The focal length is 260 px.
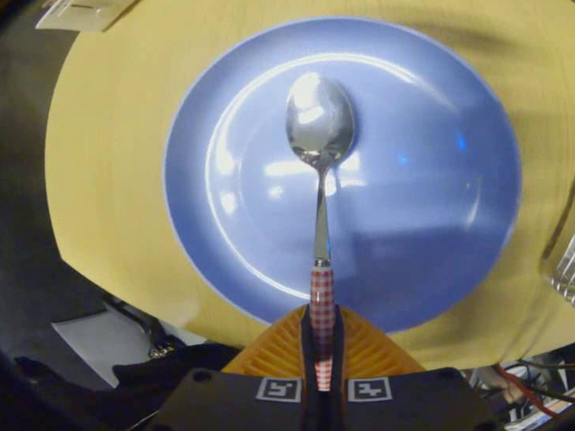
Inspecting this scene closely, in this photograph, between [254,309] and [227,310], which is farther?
[227,310]

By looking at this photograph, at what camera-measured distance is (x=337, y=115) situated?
133 mm

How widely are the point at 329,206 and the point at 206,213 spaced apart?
3.40 inches

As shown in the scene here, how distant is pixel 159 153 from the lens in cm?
19.6

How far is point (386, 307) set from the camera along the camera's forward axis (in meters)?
0.15

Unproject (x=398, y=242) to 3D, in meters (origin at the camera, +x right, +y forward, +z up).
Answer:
(0.067, 0.145, -0.020)

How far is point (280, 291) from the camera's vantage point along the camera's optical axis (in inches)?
6.96

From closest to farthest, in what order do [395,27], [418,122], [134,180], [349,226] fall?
1. [395,27]
2. [418,122]
3. [349,226]
4. [134,180]

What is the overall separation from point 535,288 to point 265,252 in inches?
8.76

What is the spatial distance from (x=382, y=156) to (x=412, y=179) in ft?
0.07

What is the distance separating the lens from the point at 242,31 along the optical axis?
0.15 metres

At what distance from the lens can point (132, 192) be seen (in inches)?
8.56

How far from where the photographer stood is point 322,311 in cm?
11.4

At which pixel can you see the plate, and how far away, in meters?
(432, 229), 0.134 meters

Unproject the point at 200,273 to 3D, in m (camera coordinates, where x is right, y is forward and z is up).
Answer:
(-0.059, 0.163, -0.045)

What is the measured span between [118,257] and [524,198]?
0.39 m

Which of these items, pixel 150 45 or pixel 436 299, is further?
pixel 150 45

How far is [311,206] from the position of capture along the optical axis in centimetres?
16.1
